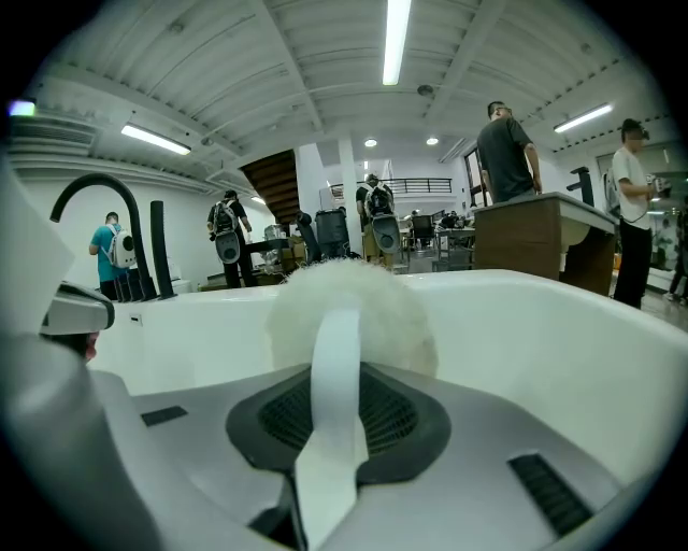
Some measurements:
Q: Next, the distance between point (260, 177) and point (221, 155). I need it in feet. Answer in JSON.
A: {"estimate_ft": 3.2}
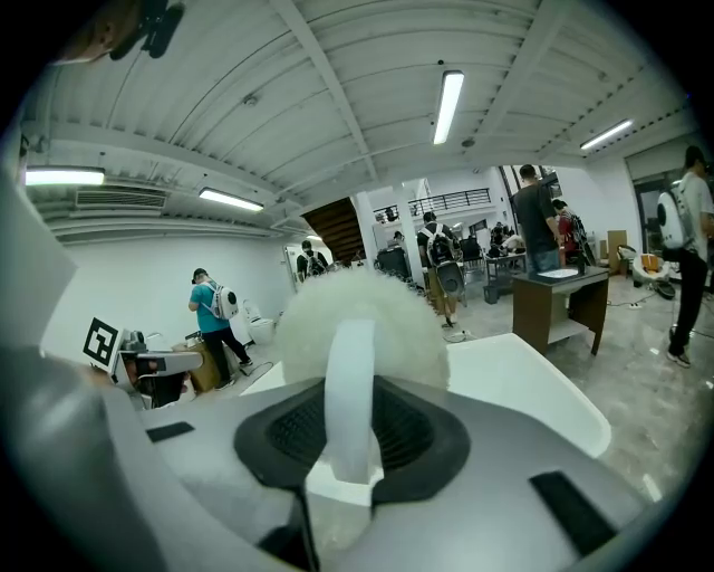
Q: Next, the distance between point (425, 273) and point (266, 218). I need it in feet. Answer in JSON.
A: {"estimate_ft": 12.1}
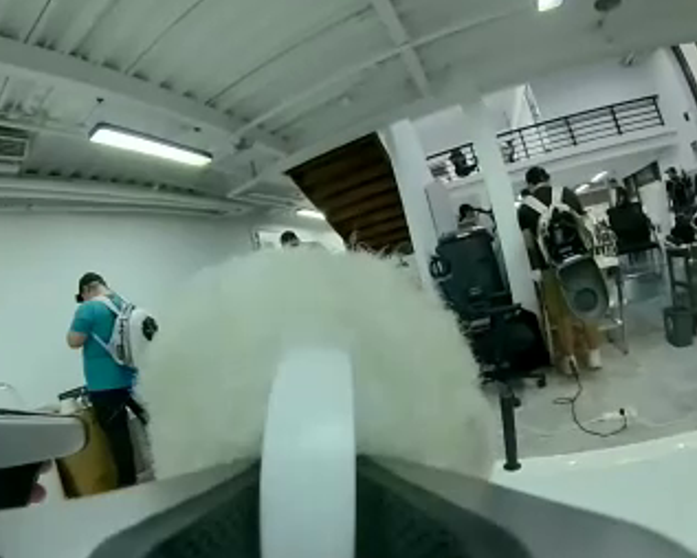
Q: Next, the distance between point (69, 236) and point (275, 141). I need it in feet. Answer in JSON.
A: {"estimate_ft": 7.9}
